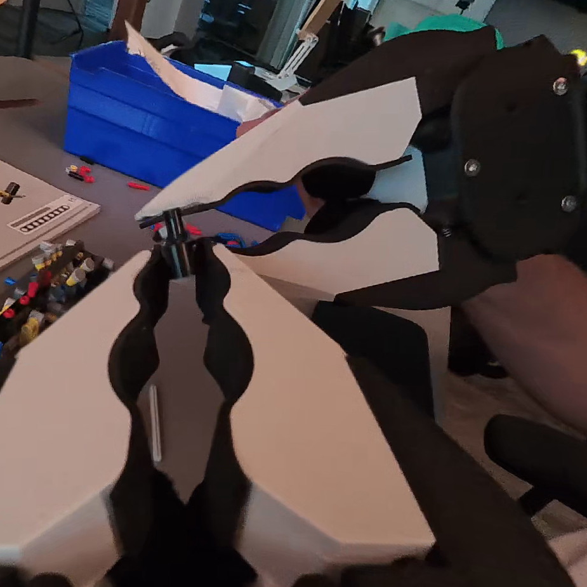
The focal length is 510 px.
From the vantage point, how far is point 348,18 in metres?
4.454

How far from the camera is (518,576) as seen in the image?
6.7 cm

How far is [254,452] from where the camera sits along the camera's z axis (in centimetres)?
7.7

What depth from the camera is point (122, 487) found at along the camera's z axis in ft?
0.221

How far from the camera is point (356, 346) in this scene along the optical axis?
422mm

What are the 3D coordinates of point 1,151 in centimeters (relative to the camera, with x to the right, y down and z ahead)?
(-30.1, -14.7, 47.9)

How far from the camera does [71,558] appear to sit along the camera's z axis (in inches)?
2.35

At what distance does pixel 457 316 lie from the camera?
114.7cm

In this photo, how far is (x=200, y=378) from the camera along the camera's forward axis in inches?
13.22

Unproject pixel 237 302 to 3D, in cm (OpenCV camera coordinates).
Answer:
(-1.3, 0.2, 11.0)

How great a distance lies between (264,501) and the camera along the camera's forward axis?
0.229 feet

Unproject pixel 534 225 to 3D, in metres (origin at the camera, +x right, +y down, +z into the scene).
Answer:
(0.081, -0.024, 0.205)
